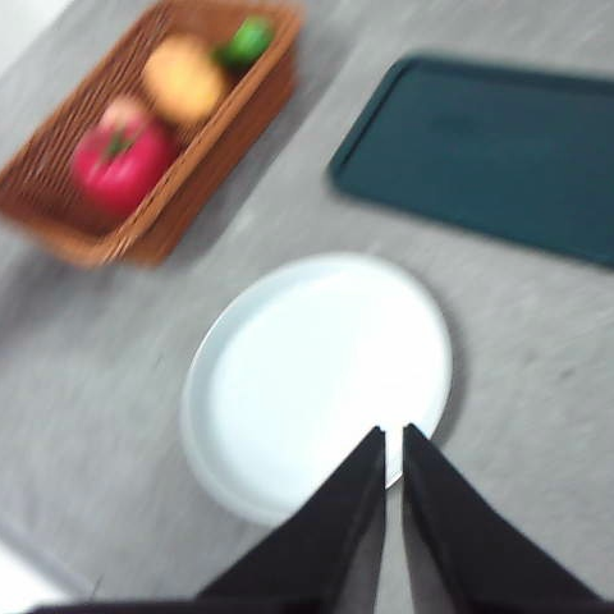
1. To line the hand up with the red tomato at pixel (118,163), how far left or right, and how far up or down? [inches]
8.9 left, 0.3 up
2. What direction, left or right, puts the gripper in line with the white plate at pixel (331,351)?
left
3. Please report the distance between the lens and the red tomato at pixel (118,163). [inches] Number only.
18.9
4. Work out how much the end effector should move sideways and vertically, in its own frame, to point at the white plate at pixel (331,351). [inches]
1.7 left, 4.1 down
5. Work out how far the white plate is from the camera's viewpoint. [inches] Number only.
15.9
